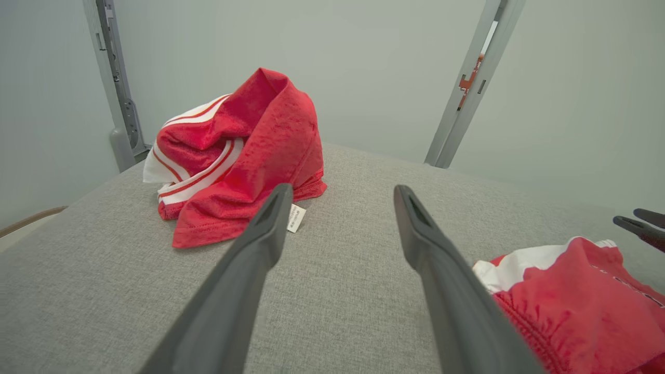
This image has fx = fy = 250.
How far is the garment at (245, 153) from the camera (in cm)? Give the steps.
True size: about 16.5 cm
Opposite edges: (158, 197), (316, 119)
Apparent size = sqrt((316 - 158)^2 + (197 - 119)^2) = 176 px
Depth = focal length * true size / apparent size = 250 * 16.5 / 176 = 23.4 cm
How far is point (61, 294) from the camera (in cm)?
17.9
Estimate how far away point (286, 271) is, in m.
0.219
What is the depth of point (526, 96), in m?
0.622
